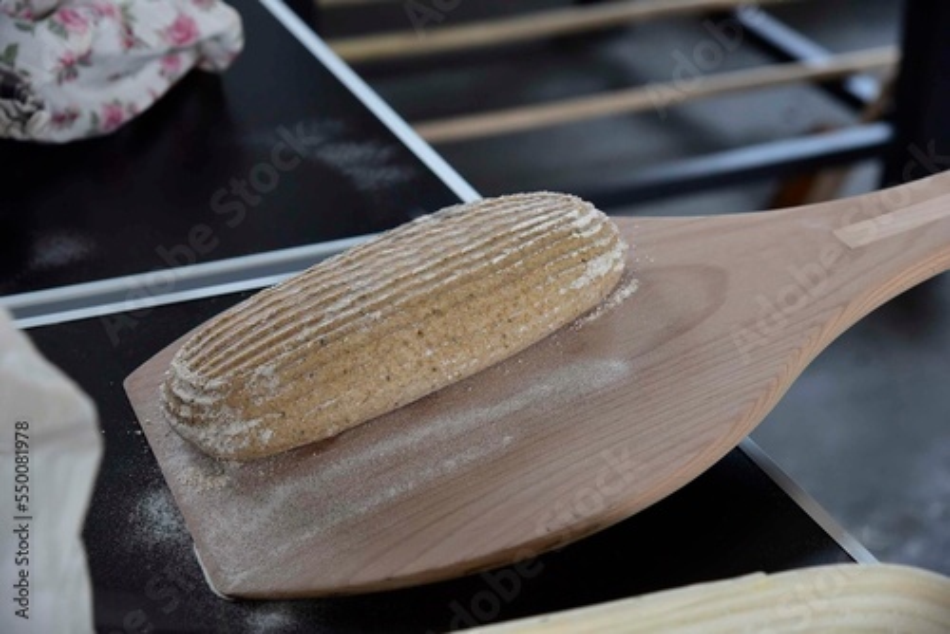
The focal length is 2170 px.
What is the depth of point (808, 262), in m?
1.286
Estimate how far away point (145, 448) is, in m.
1.223
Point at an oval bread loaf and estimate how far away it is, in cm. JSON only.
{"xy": [390, 323], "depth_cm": 119.6}
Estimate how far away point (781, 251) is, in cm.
129.7
